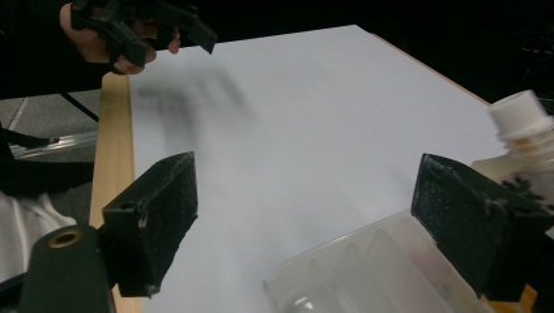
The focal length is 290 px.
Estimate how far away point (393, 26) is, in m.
1.494
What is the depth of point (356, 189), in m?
0.306
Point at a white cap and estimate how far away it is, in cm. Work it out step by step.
Pixel: (521, 119)
Endpoints: (514, 94), (528, 136)
Size in pixels = √((528 − 514)² + (136 − 94)²) = 44 px
True size ≈ 2.0 cm
Depth = focal length × true size / size in pixels = 290 × 2.0 / 44 = 13.2 cm
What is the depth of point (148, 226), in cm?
6.5
